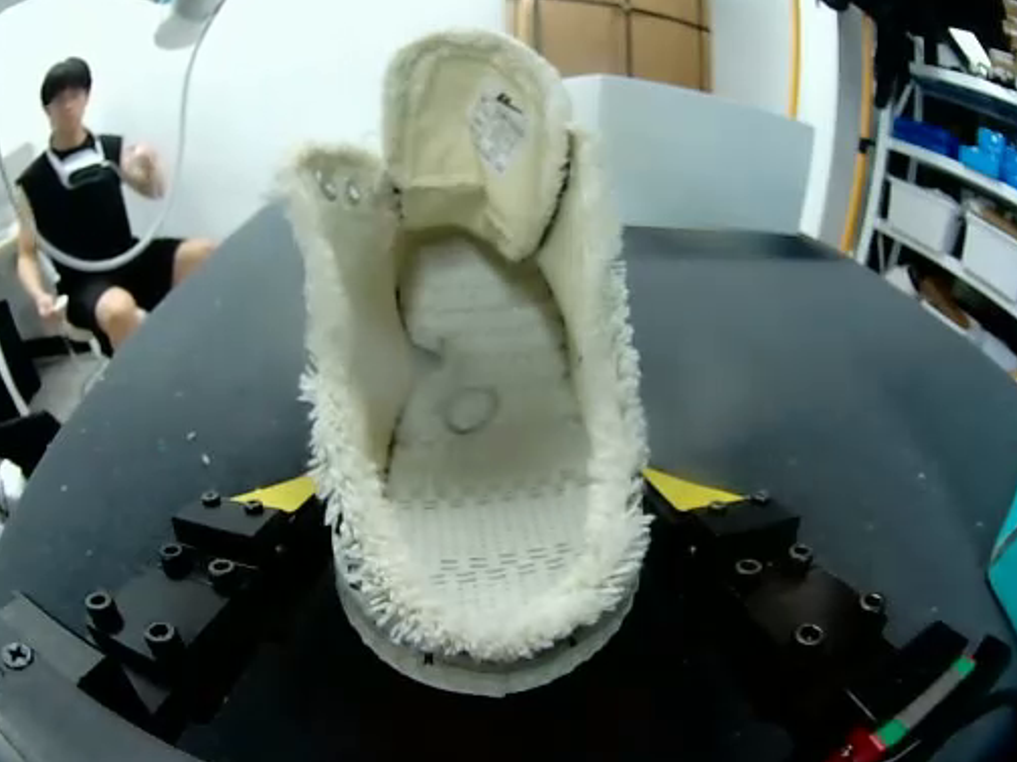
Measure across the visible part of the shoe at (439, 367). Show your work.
True span ≈ 7.4 cm
Opposite edges: (304, 382), (632, 347)
Span in pixels = √((632 - 304)² + (382 - 347)²) = 330 px
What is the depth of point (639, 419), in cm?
8.3
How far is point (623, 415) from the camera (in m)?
0.08
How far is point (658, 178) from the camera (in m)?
0.37
